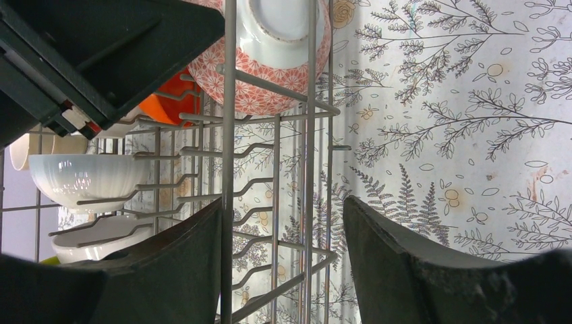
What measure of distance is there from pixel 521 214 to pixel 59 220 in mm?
774

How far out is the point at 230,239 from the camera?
0.437 feet

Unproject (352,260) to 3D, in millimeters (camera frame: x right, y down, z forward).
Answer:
(27, 41, 125)

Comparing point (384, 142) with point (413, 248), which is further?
point (384, 142)

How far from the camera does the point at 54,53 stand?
115mm

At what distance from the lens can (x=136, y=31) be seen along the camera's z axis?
0.137 meters

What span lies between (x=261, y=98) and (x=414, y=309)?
0.166 m

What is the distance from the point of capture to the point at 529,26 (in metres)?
0.195

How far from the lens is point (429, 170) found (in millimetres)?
227

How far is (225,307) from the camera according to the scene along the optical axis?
12.9 cm

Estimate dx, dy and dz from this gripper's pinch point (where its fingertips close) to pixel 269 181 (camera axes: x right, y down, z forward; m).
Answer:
(-0.020, -0.001, 0.160)

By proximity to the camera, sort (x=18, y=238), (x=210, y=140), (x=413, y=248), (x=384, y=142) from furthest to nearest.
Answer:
(x=18, y=238), (x=210, y=140), (x=384, y=142), (x=413, y=248)

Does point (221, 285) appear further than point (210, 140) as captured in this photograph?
No

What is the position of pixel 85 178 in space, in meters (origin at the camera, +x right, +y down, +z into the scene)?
(-0.199, 0.013, 0.283)

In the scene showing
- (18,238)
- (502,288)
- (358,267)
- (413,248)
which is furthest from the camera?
(18,238)

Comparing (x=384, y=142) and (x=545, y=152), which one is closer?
(x=545, y=152)

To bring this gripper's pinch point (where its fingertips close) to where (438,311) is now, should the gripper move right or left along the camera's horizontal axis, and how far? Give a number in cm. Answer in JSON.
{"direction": "right", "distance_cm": 3.0}

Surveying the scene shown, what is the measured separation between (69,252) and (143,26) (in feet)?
0.919

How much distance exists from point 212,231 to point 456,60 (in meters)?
0.216

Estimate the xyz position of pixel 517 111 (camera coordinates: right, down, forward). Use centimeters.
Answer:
(15.7, -3.7, 19.8)

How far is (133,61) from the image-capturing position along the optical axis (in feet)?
0.455

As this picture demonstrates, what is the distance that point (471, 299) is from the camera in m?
0.049

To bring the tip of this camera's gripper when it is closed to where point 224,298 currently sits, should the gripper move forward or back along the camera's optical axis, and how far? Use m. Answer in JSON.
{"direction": "back", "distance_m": 0.021}

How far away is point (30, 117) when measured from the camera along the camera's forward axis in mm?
146

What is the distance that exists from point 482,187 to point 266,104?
0.166 meters

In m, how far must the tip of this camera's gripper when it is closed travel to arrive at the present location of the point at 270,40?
0.097

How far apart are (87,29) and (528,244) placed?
28.1cm
